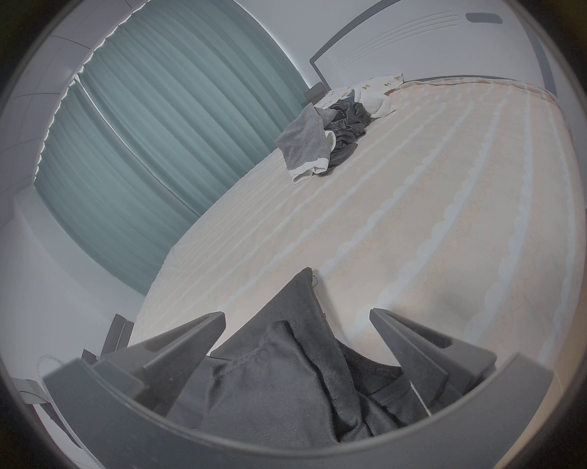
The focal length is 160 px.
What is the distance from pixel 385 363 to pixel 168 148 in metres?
1.830

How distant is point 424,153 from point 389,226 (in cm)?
16.6

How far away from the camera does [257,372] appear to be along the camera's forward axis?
0.121 m

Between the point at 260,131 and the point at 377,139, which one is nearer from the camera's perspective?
the point at 377,139

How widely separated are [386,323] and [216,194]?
1.702m

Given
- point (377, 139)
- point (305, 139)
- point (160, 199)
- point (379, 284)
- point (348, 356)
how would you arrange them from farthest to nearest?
point (160, 199)
point (305, 139)
point (377, 139)
point (379, 284)
point (348, 356)

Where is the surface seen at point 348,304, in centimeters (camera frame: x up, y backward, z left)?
(-6.8, -14.2, -5.4)

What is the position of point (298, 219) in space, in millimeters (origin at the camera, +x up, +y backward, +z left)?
(27, -291, -9)

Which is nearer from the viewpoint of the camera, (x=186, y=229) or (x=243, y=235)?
(x=243, y=235)

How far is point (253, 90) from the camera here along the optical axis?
1.109m

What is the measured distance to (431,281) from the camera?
0.106m

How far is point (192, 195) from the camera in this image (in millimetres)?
1410

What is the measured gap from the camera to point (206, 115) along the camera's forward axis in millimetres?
1096

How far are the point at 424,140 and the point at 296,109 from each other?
1547 millimetres

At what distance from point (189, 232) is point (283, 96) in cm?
148.9

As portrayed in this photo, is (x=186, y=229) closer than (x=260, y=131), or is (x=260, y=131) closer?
(x=260, y=131)

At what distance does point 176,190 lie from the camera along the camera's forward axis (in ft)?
4.346

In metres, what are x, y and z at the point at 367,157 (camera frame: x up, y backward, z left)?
(0.159, -0.289, -0.154)

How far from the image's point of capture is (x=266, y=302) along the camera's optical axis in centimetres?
20.6

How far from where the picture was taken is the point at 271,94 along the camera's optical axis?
1181 mm

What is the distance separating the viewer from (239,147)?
1339 millimetres

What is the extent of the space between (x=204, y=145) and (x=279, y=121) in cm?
73.9

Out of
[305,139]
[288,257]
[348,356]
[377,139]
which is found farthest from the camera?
[305,139]
